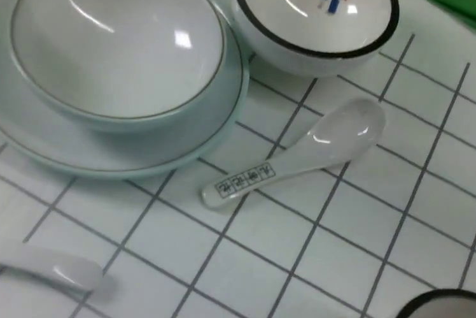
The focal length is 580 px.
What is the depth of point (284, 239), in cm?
35.5
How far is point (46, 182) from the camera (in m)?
0.347
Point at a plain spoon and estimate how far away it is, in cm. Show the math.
Position in the image: (347, 130)
Edges: (217, 208), (383, 111)
Size in pixels = sqrt((383 - 217)^2 + (208 - 111)^2) = 192 px
True size ≈ 12.5 cm
Distance from the camera = focal length * true size / size in pixels = 580 * 12.5 / 192 = 37.8 cm
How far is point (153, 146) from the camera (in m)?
0.353
